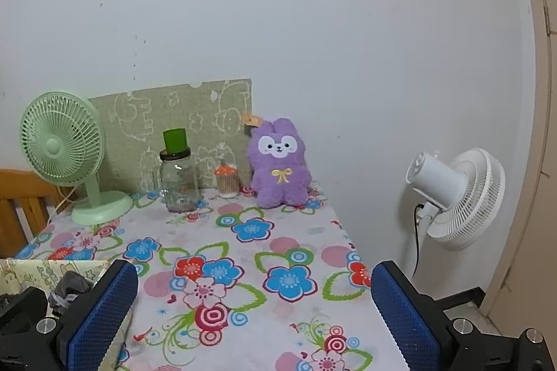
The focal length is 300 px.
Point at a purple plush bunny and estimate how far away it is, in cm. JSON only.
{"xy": [279, 164], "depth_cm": 65.3}
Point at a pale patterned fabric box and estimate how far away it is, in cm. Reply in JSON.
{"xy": [16, 274], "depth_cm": 31.7}
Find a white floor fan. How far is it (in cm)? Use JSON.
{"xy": [454, 195], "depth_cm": 61.9}
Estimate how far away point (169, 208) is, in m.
0.66
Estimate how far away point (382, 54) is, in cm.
68.5
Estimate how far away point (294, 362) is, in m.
0.28
